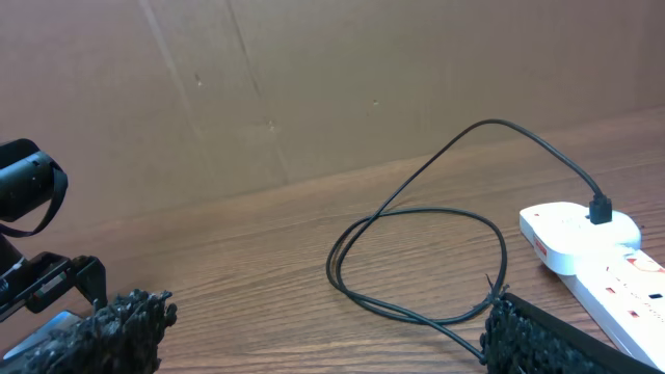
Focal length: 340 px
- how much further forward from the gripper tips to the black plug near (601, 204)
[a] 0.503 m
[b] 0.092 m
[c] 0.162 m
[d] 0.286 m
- c
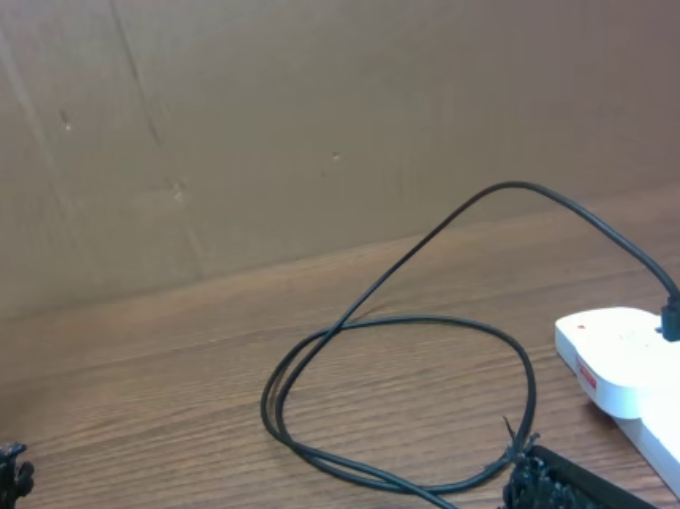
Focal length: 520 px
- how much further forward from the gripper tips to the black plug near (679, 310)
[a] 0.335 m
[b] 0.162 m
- b
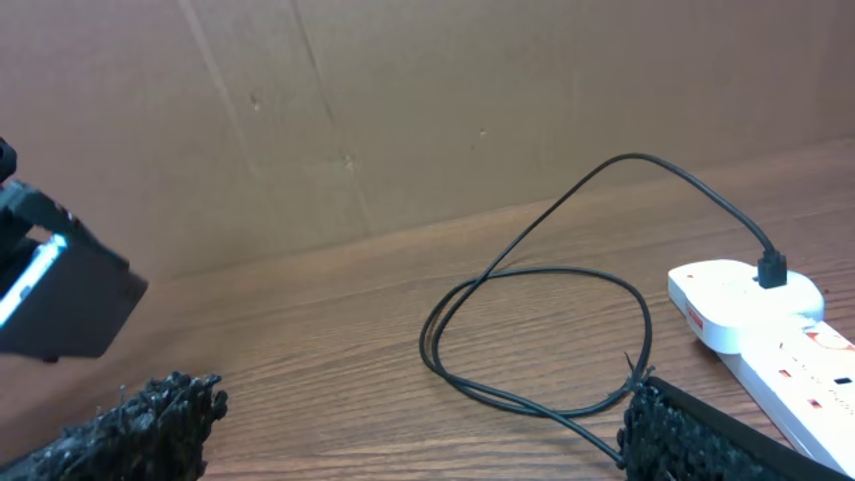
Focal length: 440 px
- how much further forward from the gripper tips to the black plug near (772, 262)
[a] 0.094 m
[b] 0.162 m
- b
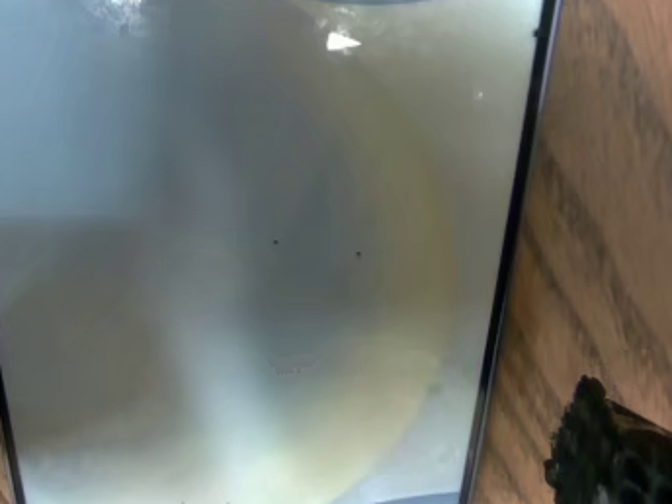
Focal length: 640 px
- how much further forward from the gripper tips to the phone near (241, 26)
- 0.016 m
